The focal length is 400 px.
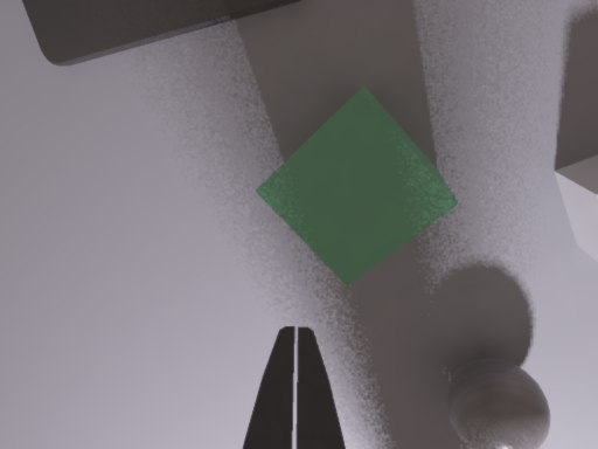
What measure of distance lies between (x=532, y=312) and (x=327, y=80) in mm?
175

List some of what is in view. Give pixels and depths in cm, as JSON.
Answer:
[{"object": "cube", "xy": [357, 188], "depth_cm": 16.5}, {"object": "ball", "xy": [498, 406], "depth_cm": 20.6}]

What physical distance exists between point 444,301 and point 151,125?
0.201 meters

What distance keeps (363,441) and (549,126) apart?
0.772 ft

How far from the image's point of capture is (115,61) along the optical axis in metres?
0.225

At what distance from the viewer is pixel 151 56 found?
0.221 m

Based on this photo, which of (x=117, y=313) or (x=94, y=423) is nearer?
(x=117, y=313)

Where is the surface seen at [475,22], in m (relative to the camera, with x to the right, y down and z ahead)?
(0.083, -0.094, 0.188)

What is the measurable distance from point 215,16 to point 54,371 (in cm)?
29.4

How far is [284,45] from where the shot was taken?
207mm

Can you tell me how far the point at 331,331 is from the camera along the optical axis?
10.30 inches

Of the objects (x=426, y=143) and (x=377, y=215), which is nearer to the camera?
(x=377, y=215)

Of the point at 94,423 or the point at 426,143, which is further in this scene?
the point at 94,423

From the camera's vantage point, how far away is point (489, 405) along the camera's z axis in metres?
0.208

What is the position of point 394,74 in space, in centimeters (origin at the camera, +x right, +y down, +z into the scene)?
(4.8, -7.5, 20.2)

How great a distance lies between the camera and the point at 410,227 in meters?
0.167

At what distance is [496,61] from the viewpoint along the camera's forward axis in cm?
19.2

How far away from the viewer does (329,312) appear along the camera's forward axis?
0.257 m
